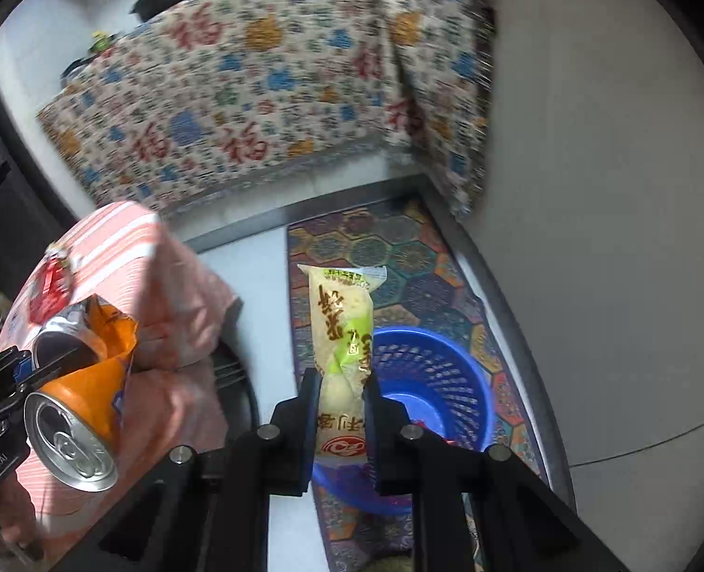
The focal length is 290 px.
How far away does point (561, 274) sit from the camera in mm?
356

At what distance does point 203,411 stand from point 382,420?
0.37 m

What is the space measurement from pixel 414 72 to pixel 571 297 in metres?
0.50

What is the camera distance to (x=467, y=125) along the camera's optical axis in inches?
17.18

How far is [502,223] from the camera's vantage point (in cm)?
50.6

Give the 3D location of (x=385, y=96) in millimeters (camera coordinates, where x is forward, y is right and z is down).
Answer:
(586, 85, -457)

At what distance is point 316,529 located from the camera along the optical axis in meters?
0.43

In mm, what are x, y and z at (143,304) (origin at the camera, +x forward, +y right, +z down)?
(252, -224, 18)

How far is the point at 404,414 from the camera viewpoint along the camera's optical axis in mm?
87

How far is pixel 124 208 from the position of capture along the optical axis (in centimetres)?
37.9

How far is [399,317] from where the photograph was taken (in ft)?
2.28

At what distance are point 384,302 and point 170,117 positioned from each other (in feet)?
2.42

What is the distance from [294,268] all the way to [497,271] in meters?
0.56

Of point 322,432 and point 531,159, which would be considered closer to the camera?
point 322,432

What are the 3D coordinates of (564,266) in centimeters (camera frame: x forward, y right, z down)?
(34.4, 31.6, -3.3)

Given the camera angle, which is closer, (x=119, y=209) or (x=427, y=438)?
(x=427, y=438)

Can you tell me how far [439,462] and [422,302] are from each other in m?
0.67

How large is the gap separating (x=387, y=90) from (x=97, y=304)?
2.300ft

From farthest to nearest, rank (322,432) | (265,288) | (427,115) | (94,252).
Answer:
(265,288) > (427,115) > (94,252) > (322,432)

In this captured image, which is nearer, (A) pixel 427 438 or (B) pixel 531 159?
(A) pixel 427 438

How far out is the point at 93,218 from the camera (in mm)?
405

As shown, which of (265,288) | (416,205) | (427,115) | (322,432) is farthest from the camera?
(416,205)

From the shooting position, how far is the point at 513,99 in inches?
12.77
